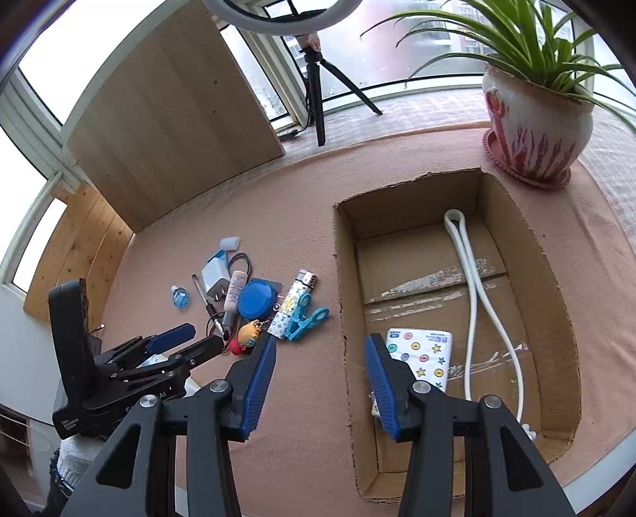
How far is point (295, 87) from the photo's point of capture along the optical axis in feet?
1.438

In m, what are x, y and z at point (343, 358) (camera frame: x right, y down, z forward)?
(0.024, 0.095, 0.220)

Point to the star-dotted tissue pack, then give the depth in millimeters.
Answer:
(422, 356), 163 millimeters

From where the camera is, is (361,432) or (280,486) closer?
(361,432)

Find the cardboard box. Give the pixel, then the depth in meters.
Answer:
[343, 279], 0.201 meters

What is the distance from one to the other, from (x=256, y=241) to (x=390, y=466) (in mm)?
327

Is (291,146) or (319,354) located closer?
(319,354)

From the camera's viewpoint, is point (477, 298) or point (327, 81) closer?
point (477, 298)

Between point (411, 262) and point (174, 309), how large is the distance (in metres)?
0.364

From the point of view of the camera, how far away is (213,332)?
0.979 feet

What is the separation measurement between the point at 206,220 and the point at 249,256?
0.178 meters

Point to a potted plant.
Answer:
(534,123)

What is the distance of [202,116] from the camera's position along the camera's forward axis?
1.284ft

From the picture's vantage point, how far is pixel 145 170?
47.0 cm

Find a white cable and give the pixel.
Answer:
(474, 298)

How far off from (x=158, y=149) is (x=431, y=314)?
60.3 centimetres

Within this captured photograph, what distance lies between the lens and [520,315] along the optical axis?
166mm

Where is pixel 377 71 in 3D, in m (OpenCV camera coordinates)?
(0.133, -0.432, 0.430)

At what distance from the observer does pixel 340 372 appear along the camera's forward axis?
0.213 m

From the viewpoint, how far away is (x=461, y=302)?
0.198 meters

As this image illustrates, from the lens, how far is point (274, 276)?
306 millimetres
